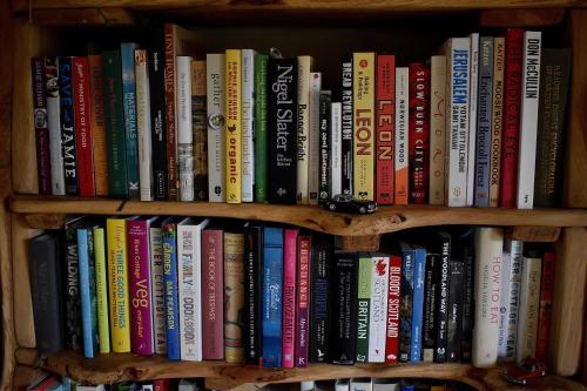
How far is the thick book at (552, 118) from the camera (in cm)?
95.7
